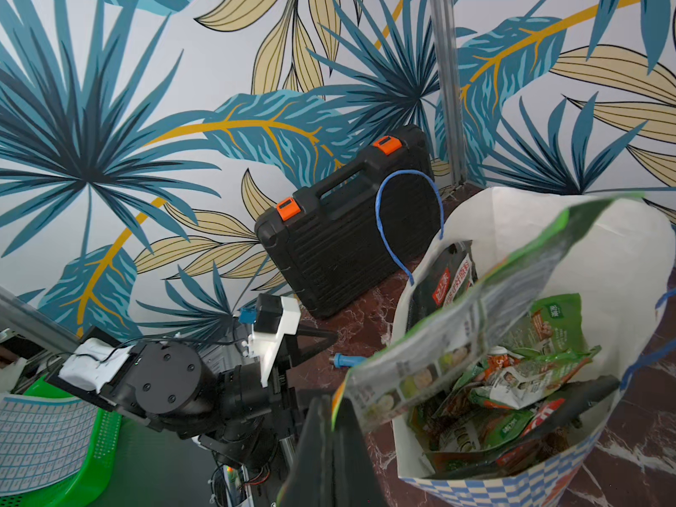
whats closer to the camera the spot at pixel (190, 230) or the spot at pixel (5, 81)
Format: JSON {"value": "spot at pixel (5, 81)"}
Work out how far the spot at pixel (588, 141) is from the camera's viewpoint. Report lengths in inches. Format: JSON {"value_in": 21.0}
Would the spot at pixel (82, 290) be farther from the viewpoint than the spot at pixel (37, 173)? Format: JSON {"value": true}
Distance, the spot at pixel (588, 141) to the spot at pixel (533, 119)? Report lengths in inches. Format: JSON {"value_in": 4.3}
What's the camera depth reading for the spot at pixel (252, 122)? Report lengths in inches. Format: JSON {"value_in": 21.9}
Give me the depth of the spot at pixel (533, 119). Report lengths in inches. Format: JSON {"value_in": 23.5}
